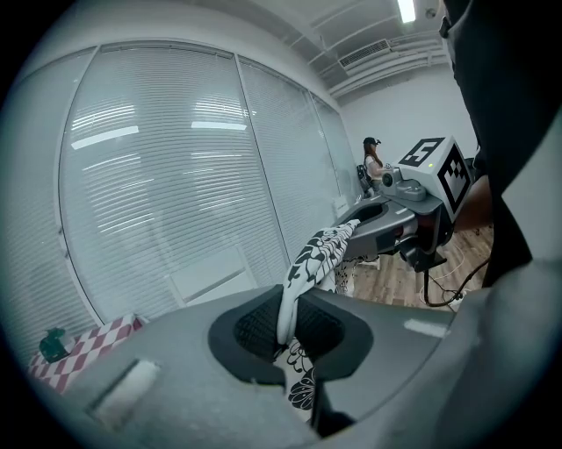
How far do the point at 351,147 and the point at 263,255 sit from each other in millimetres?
2549

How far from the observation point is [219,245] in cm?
62.7

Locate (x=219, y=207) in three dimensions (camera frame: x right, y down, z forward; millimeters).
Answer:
(-323, -78, 636)

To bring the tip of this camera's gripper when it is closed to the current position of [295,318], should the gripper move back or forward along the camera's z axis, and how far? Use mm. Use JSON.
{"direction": "back", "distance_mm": 24}

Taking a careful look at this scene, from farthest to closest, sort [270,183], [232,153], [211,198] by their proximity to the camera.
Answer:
[270,183], [232,153], [211,198]

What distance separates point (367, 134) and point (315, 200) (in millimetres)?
2010

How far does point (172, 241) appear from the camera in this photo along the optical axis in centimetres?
47.7

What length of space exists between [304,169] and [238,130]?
612mm

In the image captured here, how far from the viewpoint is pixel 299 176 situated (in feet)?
3.408

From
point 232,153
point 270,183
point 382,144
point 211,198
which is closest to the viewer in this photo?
point 211,198

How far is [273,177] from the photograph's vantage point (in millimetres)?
854

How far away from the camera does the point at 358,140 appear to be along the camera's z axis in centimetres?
203.4

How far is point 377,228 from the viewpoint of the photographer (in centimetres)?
11.5

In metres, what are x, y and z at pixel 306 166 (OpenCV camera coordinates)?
(0.202, -0.500, 1.107)

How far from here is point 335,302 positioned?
71 mm

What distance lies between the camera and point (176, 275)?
0.415m

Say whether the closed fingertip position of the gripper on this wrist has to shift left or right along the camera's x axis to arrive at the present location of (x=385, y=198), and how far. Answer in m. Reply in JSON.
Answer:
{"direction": "right", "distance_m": 0.128}

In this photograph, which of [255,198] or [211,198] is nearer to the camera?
[211,198]

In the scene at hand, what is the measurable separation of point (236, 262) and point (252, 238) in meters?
0.193

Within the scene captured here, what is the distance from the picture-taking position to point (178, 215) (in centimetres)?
50.0

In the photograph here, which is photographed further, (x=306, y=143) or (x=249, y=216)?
(x=306, y=143)

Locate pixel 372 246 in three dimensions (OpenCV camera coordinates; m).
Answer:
(0.092, 0.025, 0.120)

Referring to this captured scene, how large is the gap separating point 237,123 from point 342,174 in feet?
4.777

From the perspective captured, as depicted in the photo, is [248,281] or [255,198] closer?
[248,281]

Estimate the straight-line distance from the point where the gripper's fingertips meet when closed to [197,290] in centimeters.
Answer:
55.2

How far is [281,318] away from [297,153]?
116.6 centimetres

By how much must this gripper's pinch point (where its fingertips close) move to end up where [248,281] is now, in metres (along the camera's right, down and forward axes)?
(-0.184, 0.242, 0.513)
